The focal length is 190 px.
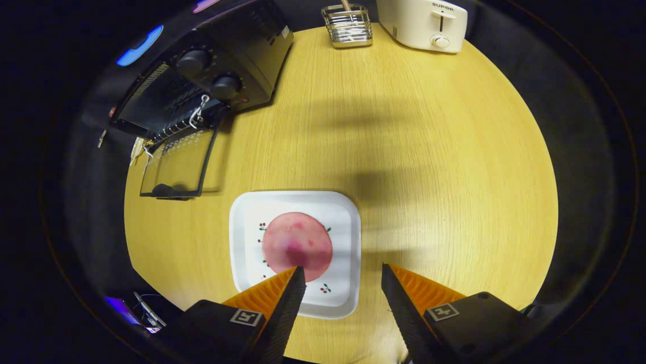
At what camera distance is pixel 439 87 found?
0.599 feet

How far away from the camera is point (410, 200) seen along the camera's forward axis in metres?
0.171

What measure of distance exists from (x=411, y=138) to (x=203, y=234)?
32.2cm

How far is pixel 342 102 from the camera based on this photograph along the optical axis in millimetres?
213

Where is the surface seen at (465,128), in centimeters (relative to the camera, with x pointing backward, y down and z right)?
(-16.6, -7.7, 16.5)

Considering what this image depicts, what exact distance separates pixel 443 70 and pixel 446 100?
0.255ft

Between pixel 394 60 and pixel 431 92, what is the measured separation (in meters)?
0.087

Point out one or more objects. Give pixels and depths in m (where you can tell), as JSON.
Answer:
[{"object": "oven", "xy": [228, 64]}, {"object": "desk", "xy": [439, 167], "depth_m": 0.168}, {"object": "food", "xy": [296, 245], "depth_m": 0.190}, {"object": "rack", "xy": [348, 27]}, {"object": "toaster", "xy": [422, 19]}, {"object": "door", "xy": [176, 165]}]

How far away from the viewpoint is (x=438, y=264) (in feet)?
0.490

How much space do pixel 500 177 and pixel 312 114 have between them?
0.806 ft

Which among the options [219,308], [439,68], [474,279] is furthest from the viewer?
[439,68]

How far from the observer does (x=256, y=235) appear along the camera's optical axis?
0.209 metres

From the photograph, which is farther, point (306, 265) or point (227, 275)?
point (227, 275)

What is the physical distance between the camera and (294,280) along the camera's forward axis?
121mm

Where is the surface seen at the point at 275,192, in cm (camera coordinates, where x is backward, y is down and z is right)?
(-20.7, 1.3, -5.3)

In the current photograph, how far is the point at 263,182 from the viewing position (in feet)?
0.720

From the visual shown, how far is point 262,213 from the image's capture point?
21.2 centimetres
